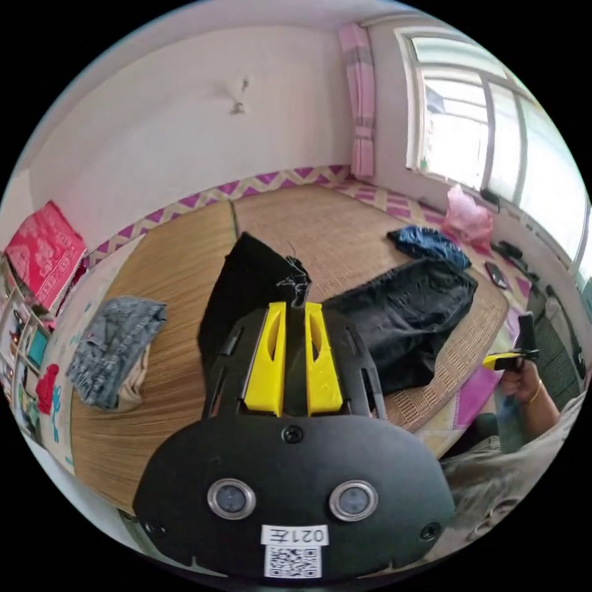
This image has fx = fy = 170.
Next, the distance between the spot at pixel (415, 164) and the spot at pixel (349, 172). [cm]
About 121 centimetres
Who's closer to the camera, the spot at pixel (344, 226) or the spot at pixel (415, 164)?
The spot at pixel (344, 226)
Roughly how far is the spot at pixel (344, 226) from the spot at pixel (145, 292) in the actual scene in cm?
About 147 centimetres
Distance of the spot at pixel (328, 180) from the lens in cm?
About 244 centimetres
